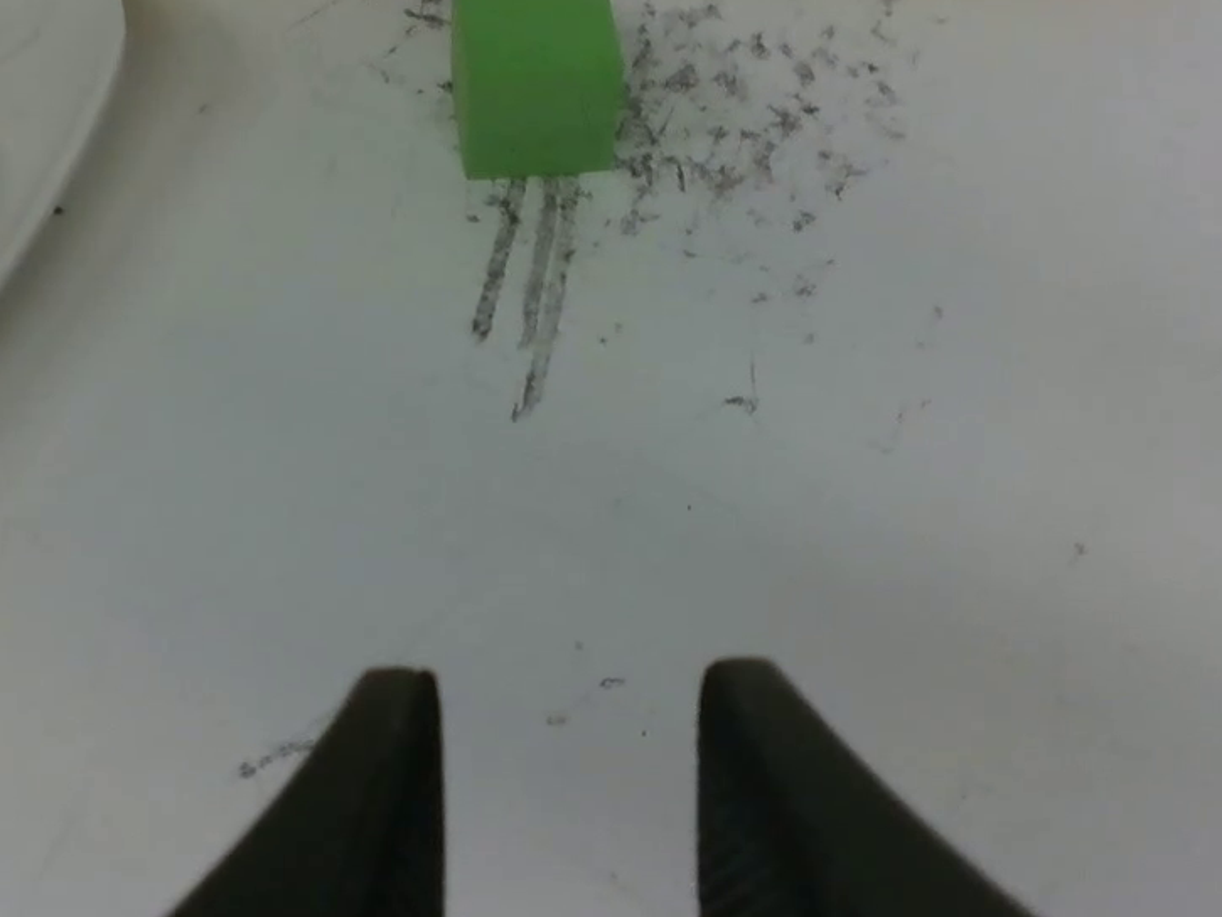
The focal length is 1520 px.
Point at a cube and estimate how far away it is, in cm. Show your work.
Pixel: (535, 46)
Edges: (454, 73), (623, 67)
Apparent span = sqrt((623 - 454)^2 + (73 - 67)^2) = 169 px
Physical span: about 3.7 cm
Distance = focal length * physical span / apparent span = 1520 * 3.7 / 169 = 33.3 cm
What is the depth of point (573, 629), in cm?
29.7
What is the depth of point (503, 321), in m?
0.335
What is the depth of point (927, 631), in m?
0.300
